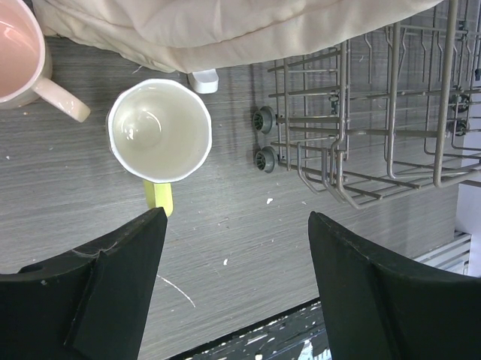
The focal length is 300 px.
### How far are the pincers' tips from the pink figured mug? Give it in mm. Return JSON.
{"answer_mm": 266}

